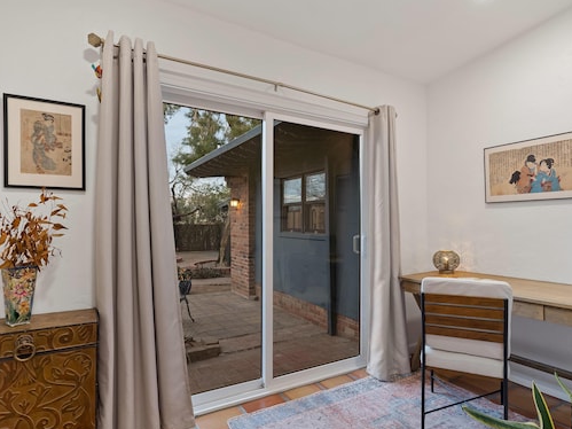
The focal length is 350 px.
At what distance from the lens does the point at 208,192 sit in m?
2.55

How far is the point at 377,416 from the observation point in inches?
89.6

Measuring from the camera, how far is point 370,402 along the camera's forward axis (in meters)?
2.47

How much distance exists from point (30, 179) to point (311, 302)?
2166 mm

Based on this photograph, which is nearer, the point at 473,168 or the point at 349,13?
the point at 349,13

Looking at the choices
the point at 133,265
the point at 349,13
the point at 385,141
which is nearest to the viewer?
the point at 133,265

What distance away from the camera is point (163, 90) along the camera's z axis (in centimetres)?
233

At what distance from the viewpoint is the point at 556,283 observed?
2.46 meters

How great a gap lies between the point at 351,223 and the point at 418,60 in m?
1.54

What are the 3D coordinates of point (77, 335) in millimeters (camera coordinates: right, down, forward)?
(-1041, 607, 1816)

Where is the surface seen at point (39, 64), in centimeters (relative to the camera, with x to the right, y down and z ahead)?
(-135, -82, 202)

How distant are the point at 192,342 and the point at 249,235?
0.87m

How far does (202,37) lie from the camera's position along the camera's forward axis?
2.44 meters

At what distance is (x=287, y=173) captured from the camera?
288 centimetres

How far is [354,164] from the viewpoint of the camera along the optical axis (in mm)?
3272

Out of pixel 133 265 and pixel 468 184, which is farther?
pixel 468 184

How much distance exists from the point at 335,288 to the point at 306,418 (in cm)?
117

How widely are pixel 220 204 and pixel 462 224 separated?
2170mm

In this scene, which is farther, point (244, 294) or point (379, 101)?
point (379, 101)

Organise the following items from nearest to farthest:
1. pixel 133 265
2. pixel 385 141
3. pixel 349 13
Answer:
pixel 133 265, pixel 349 13, pixel 385 141

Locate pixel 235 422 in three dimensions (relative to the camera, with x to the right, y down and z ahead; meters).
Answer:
(-0.32, 1.33, 2.26)

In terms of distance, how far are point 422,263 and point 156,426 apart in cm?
263

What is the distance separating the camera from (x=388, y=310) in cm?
287
